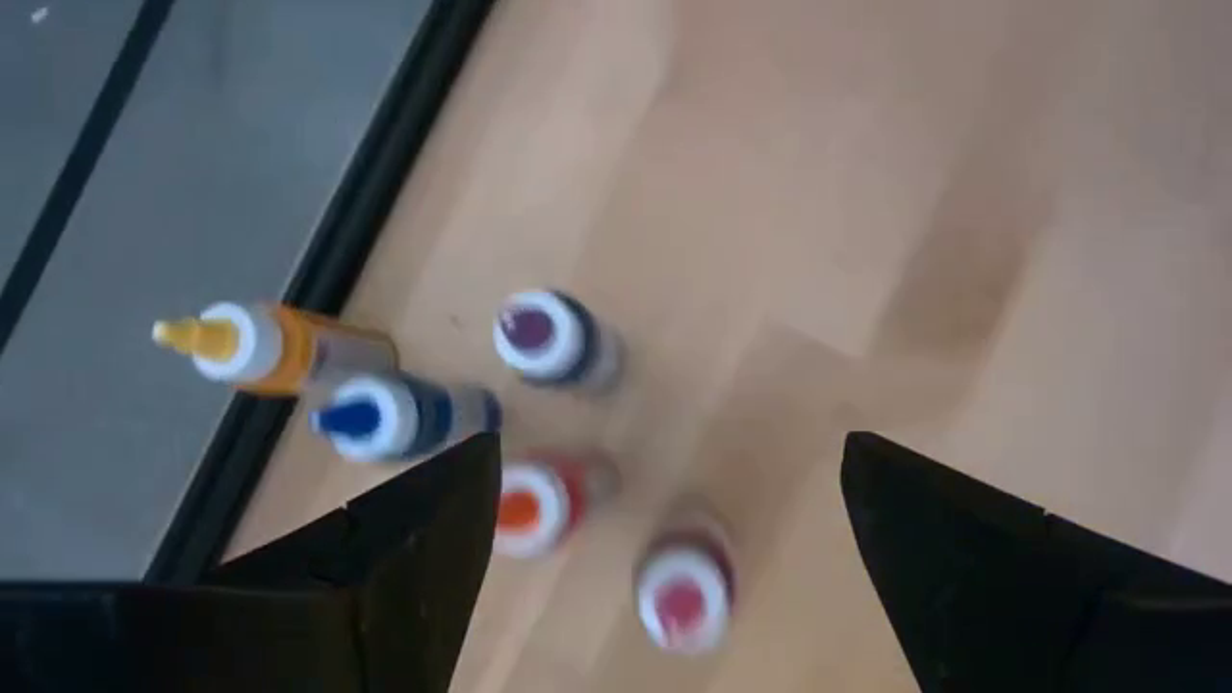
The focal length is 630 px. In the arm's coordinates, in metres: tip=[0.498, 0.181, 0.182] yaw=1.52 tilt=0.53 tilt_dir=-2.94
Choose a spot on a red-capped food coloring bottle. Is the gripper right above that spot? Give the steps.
Red-capped food coloring bottle: at (686, 574)
Going straight down, the gripper lands at: (703, 458)
Gap right in the picture ≈ -0.004 m
Gap up in the picture ≈ -0.034 m
Picture right, in the arm's axes = (cos(yaw), sin(yaw)) = (cos(1.52), sin(1.52)) = (0.051, 0.999)
Picture up, in the arm's axes = (-sin(yaw), cos(yaw)) = (-0.999, 0.051)
Move = gap right * picture right + gap up * picture up = -0.004 * (0.051, 0.999) + (-0.034) * (-0.999, 0.051) = (0.034, -0.006) m
Goal = tip + move = (0.498, 0.181) + (0.034, -0.006) = (0.532, 0.175) m
Length of the move = sqrt(0.034^2 + (-0.006)^2) = 0.035 m
Lined up (within 0.02 m)? 0.035 >= 0.02, so no
